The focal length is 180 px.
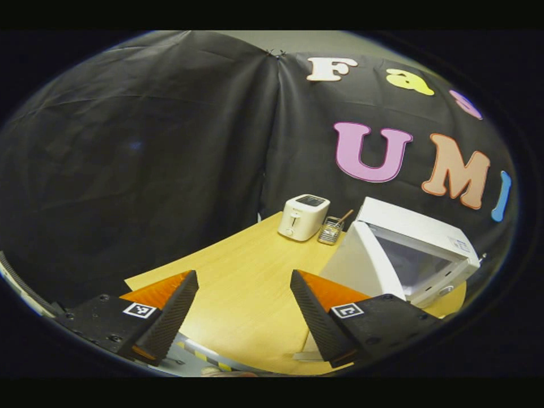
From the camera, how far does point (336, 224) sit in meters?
0.641

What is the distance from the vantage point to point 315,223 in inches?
24.23

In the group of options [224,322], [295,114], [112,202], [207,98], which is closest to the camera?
[224,322]

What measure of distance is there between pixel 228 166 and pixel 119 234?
19.88 inches

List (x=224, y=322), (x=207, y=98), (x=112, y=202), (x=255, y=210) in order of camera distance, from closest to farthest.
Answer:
(x=224, y=322)
(x=112, y=202)
(x=207, y=98)
(x=255, y=210)

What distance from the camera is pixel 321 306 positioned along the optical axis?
8.6 cm

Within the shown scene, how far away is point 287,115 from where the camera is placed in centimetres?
74.3

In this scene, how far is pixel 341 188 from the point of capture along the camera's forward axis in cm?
71.4

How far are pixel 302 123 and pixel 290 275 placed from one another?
68.6cm

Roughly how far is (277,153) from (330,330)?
0.800m

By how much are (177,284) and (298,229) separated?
0.516 metres

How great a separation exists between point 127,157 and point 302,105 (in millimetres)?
742

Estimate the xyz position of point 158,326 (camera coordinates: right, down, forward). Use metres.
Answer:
(-0.050, 0.067, 0.054)

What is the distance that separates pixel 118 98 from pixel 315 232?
32.91 inches

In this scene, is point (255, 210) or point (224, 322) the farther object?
point (255, 210)

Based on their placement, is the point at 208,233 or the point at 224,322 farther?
the point at 208,233

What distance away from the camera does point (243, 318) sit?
11.41 inches

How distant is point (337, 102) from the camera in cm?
62.5

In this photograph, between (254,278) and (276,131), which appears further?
(276,131)

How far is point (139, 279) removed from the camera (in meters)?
0.313

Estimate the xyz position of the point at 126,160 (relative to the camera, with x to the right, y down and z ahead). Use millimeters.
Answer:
(-416, -151, 386)

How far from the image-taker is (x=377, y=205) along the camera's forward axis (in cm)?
44.1

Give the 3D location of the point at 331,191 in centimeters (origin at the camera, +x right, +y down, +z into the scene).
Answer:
(25.3, -5.9, 74.1)
